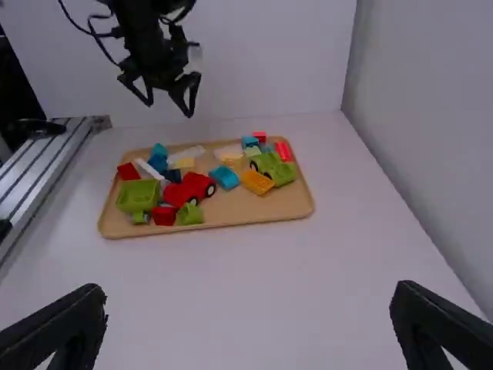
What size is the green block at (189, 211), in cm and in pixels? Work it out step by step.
True size ≈ 3.5 cm
Edge pixels: (189, 203), (189, 224)
Apparent size = 224 − 203 = 21 px
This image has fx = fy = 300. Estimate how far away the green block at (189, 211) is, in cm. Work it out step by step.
Depth = focal length × true size / apparent size = 300 × 3.5 / 21 = 50.0 cm
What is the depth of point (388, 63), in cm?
61.3
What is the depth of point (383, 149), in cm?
66.5
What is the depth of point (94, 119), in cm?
78.3
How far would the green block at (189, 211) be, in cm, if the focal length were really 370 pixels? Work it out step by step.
Depth = focal length × true size / apparent size = 370 × 3.5 / 21 = 61.7 cm
